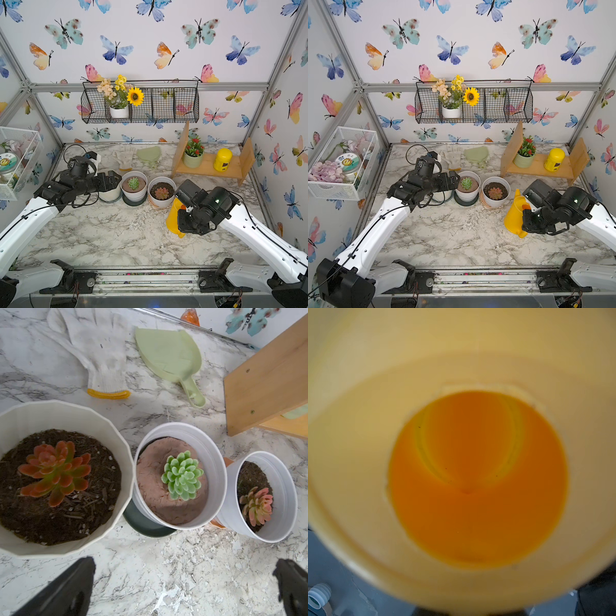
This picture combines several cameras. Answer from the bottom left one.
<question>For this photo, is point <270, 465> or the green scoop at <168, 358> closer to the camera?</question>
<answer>point <270, 465></answer>
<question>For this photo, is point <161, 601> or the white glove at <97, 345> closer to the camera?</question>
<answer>point <161, 601></answer>
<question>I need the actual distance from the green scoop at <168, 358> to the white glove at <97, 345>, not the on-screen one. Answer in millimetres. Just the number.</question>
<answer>145</answer>
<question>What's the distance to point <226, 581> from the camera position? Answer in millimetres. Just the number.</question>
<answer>348</answer>
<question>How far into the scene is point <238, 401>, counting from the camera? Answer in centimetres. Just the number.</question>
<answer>41.4</answer>
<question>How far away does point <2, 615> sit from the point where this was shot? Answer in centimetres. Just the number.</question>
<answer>26.1</answer>
